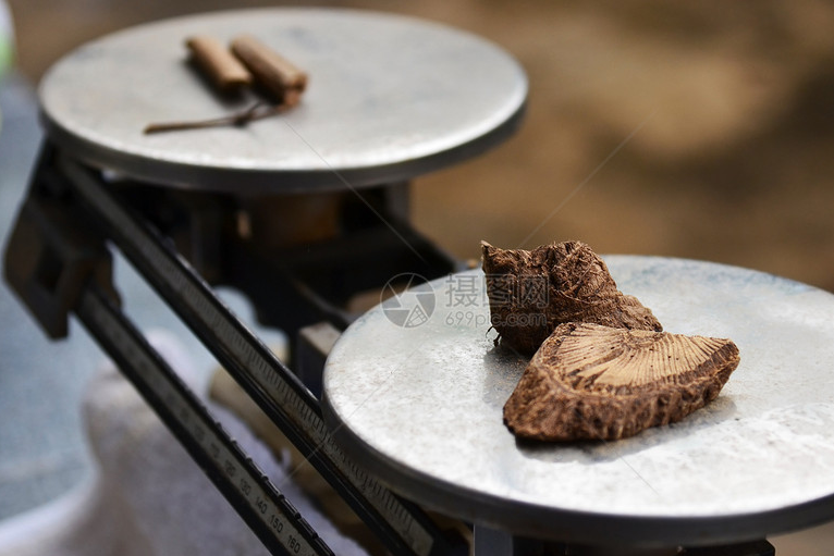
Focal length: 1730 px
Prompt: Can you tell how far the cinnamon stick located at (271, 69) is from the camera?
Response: 54.4 cm.

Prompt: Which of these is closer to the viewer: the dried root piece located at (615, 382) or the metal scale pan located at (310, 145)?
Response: The dried root piece.

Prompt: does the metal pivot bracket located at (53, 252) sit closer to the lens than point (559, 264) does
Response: Nope.

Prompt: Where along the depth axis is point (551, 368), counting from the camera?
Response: 38.5 cm.

